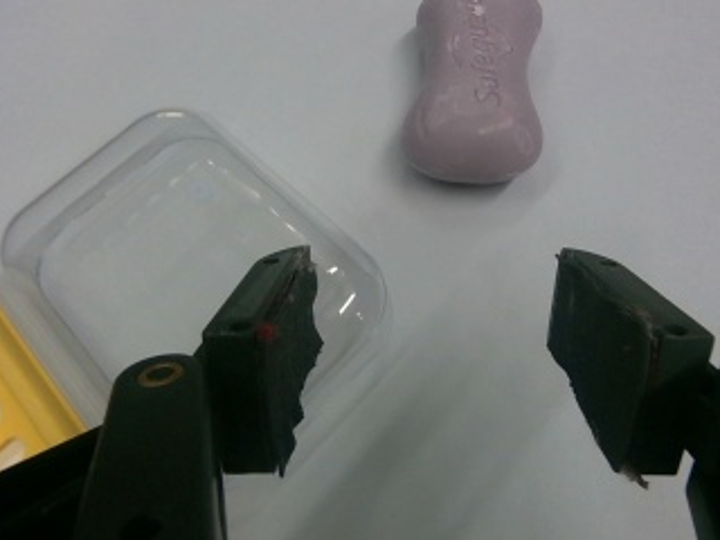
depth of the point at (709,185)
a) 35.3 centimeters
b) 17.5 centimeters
b
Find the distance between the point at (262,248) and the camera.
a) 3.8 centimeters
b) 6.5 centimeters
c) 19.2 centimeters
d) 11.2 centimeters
c
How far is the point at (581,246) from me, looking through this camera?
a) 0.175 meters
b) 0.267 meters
a
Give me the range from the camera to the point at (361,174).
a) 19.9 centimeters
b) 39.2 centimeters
a
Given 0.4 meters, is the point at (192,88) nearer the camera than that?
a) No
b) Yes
b
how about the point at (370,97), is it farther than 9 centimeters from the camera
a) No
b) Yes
b
